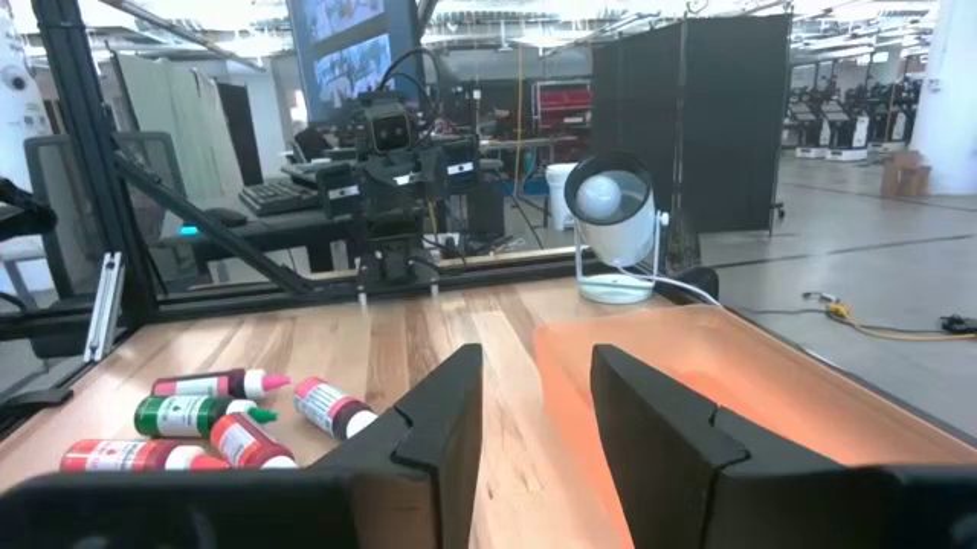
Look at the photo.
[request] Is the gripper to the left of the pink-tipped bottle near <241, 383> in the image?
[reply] nope
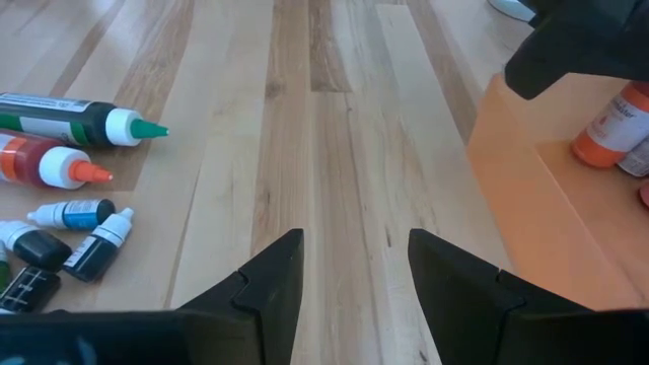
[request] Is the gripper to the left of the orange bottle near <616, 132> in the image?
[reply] yep
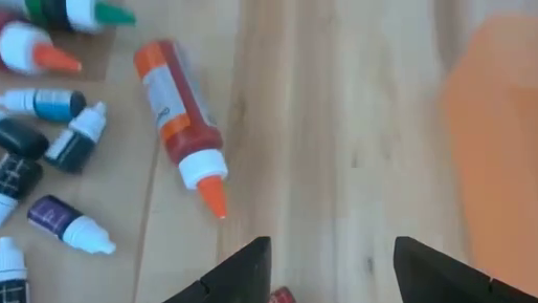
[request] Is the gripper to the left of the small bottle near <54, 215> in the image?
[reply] nope
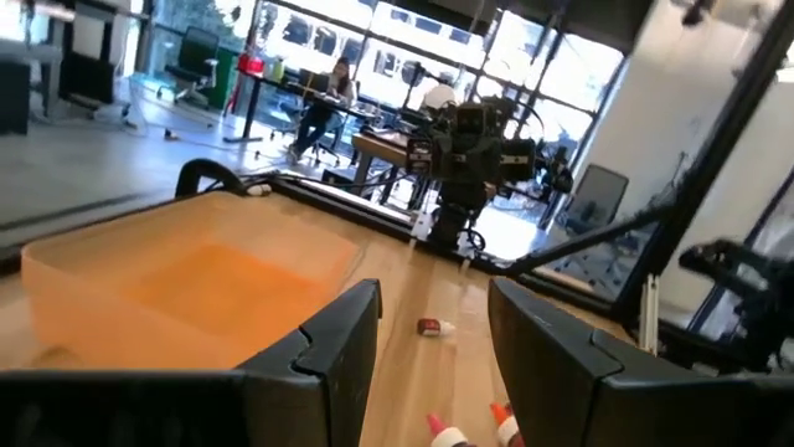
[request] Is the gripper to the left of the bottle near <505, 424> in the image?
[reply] yep
